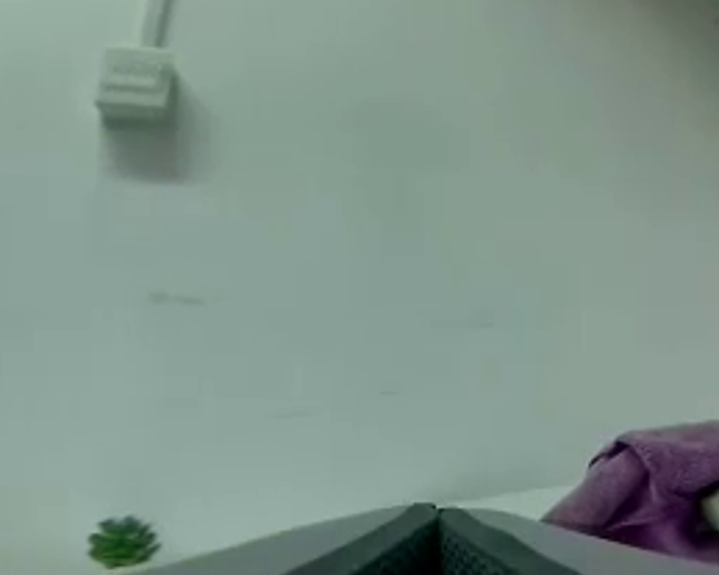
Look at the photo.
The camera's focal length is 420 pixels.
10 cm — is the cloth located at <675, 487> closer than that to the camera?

No

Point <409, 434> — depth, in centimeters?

58.3 cm

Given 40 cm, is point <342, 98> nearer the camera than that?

No

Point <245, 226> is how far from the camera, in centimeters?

54.0 cm

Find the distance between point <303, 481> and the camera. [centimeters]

52.1 cm

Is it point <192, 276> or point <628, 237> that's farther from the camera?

Point <628, 237>

